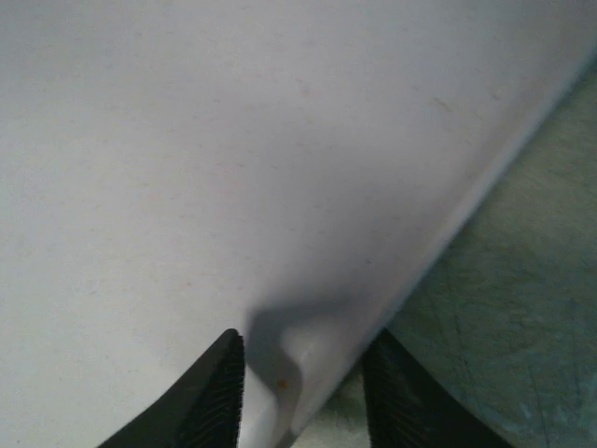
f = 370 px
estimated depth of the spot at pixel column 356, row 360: 0.097 metres
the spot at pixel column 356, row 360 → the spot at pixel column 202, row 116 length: 0.078 metres
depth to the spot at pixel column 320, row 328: 0.098 metres
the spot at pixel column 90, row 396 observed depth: 0.117 metres
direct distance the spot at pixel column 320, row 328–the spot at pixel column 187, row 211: 0.049 metres
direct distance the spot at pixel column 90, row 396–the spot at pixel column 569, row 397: 0.137 metres
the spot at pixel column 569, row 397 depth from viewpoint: 0.088 metres
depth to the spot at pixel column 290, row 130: 0.096 metres
